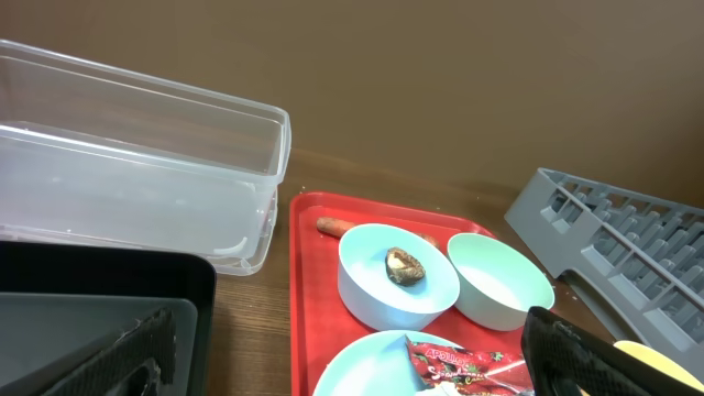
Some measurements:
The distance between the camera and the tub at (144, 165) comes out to 10.3 in.
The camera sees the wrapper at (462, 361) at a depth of 11.2 in.
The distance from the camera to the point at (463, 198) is 25.0 in.
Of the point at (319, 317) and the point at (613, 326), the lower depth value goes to the point at (319, 317).
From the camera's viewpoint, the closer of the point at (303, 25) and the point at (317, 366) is the point at (317, 366).
